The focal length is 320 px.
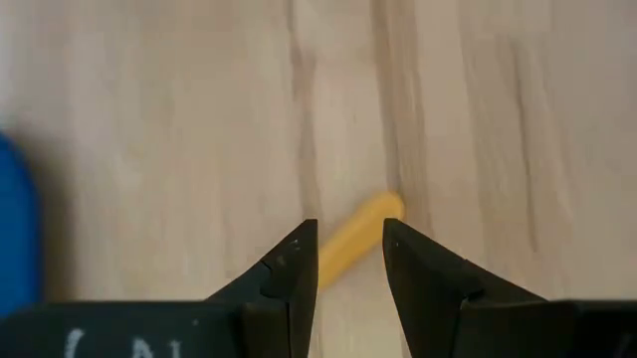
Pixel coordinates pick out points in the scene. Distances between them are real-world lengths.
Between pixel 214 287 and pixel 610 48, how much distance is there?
250 millimetres

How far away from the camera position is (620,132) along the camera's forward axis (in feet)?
0.54

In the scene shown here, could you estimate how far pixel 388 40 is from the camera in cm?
18.2

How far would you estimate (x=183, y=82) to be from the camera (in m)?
0.20

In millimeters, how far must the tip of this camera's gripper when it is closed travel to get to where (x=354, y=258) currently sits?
63

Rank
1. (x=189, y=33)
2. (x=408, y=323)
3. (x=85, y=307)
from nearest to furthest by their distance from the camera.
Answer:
(x=85, y=307) → (x=408, y=323) → (x=189, y=33)

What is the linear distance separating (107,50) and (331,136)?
15.6cm

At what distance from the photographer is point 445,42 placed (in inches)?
7.02

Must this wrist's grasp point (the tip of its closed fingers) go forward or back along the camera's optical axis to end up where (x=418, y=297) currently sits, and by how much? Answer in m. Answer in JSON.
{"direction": "back", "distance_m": 0.033}

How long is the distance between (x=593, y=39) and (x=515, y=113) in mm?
57

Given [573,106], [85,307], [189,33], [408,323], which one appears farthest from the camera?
[189,33]

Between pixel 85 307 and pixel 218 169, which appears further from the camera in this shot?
pixel 218 169

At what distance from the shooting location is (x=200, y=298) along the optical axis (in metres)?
0.18

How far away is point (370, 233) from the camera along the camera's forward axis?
6.62 inches

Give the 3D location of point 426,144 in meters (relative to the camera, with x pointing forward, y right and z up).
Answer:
(0.174, 0.057, 0.021)

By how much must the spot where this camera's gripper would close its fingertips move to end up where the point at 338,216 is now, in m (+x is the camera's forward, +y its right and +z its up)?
(0.067, 0.000, 0.001)

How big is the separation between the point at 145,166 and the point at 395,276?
0.547 ft

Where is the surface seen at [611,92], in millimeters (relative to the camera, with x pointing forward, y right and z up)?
(166, 151, 47)

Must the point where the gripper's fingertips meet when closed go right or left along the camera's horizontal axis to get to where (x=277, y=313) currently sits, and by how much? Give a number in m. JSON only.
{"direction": "left", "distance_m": 0.017}

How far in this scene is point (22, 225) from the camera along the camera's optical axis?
176 mm

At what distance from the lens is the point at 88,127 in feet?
0.66

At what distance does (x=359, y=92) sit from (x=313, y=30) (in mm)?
48

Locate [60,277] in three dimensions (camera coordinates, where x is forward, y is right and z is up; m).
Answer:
(0.193, -0.158, -0.058)

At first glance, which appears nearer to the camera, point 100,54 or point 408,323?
point 408,323

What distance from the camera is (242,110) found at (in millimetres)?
189

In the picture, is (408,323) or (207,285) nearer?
(408,323)

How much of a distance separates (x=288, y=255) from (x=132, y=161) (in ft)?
0.53
